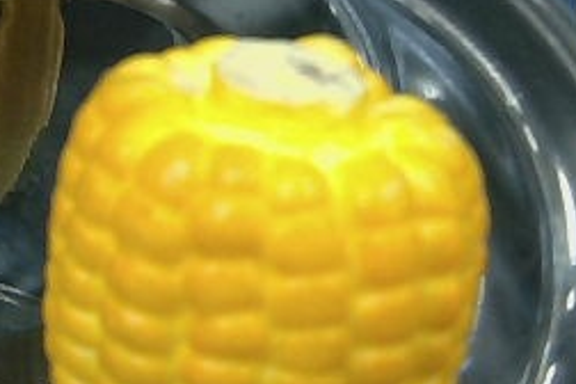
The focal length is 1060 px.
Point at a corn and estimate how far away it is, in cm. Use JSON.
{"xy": [270, 218], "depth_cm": 10.1}
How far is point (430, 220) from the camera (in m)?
0.104
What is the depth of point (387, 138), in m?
0.108
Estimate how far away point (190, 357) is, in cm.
10.5
